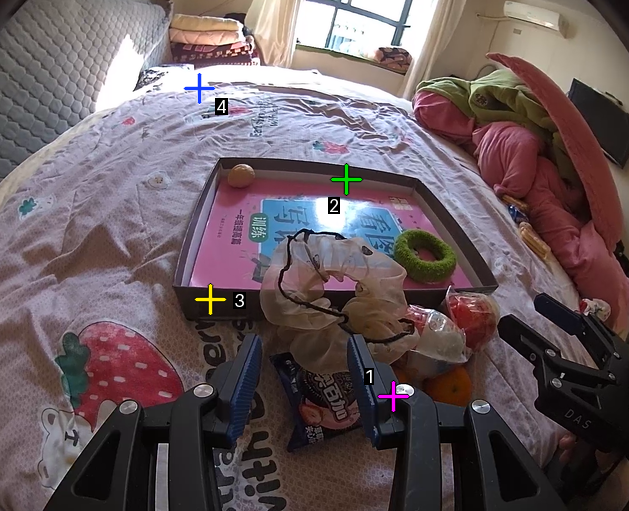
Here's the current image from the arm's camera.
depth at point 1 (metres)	0.070
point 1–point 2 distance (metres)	0.336
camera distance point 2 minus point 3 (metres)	0.197
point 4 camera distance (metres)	0.662
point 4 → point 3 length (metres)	0.814
